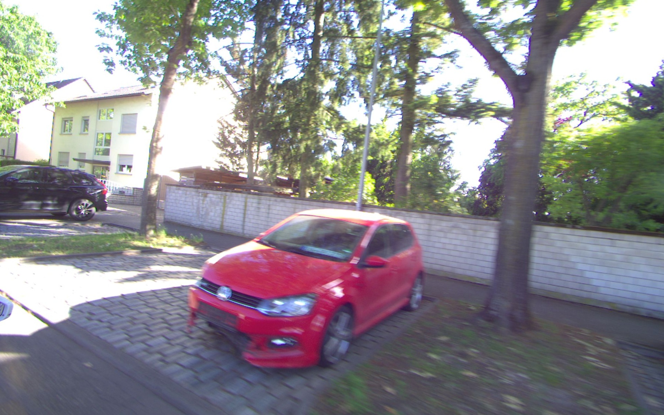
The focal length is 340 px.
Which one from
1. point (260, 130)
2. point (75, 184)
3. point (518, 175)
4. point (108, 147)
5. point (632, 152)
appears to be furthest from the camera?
point (108, 147)

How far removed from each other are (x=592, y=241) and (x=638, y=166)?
2.10 meters

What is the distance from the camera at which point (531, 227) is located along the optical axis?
4260 mm

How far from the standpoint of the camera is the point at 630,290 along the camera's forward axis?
20.3ft

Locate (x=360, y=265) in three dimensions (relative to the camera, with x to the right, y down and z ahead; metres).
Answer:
(0.30, 0.51, 3.71)

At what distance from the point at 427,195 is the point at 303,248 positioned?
5282 mm

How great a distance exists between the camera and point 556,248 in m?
6.79

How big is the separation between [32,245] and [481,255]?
9.28 metres

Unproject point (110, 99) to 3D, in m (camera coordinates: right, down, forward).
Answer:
(-15.93, -8.08, 24.42)

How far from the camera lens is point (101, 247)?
282 inches

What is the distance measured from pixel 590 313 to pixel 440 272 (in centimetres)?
282

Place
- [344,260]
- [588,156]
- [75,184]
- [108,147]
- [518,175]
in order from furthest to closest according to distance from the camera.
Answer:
[108,147], [75,184], [588,156], [518,175], [344,260]

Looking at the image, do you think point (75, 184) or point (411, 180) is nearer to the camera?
point (411, 180)

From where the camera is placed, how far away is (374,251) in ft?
13.6

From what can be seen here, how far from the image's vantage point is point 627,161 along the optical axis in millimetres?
6191

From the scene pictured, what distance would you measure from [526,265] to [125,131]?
89.4ft

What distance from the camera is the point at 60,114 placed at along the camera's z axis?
29316 mm

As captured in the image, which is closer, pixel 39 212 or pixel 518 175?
pixel 518 175

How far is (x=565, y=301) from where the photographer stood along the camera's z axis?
21.9 ft

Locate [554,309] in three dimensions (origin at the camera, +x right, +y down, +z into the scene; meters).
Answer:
(3.95, 1.58, 6.09)

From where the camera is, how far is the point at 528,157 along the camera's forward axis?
166 inches

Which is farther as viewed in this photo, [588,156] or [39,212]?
[39,212]

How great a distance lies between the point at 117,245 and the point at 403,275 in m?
6.44
